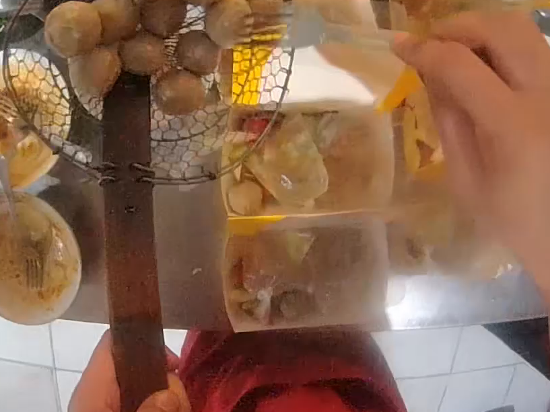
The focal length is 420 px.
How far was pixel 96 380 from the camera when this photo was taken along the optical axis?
0.684ft

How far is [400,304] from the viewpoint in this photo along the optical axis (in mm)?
499

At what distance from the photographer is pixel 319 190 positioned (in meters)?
0.448

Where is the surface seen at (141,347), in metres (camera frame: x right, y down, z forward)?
(-0.077, 0.084, 0.226)

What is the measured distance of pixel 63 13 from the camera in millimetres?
193

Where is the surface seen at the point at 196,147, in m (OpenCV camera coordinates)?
(-0.056, -0.042, 0.294)

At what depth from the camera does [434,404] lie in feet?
5.234

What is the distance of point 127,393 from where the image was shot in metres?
0.216

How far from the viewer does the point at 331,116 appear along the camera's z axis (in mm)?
446

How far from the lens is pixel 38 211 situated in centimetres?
41.9

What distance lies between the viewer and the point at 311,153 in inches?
17.55
